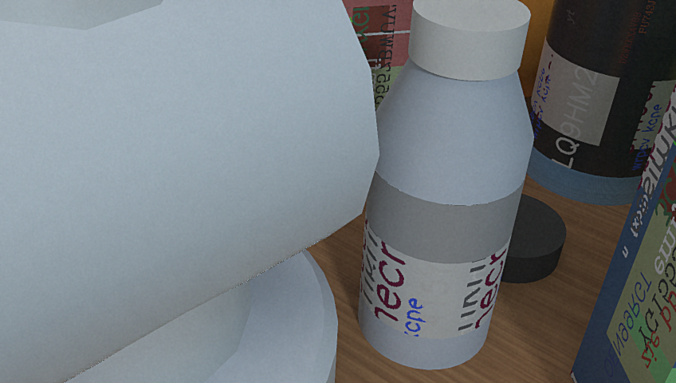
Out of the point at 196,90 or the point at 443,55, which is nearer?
the point at 196,90

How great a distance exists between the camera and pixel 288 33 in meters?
0.142

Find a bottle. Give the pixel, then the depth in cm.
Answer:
(446, 183), 18.2 cm

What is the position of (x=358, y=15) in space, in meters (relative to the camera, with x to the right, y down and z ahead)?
(0.008, -0.071, 0.278)

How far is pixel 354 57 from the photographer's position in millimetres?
151

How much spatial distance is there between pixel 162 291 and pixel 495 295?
0.122 metres

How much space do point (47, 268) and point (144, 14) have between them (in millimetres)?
49

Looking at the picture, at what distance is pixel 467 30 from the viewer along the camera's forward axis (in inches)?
6.50

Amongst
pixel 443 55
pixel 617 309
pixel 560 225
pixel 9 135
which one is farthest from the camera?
pixel 560 225

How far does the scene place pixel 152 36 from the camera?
126mm

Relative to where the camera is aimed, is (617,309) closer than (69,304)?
No

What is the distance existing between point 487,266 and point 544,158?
119mm

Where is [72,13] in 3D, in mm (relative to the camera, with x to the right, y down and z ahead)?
(-46, -31, 120)

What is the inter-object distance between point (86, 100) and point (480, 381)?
0.158 meters

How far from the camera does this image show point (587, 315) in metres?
0.248

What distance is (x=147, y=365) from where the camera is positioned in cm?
16.0

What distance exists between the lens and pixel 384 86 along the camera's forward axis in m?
0.300

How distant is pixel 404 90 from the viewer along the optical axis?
18.4 cm
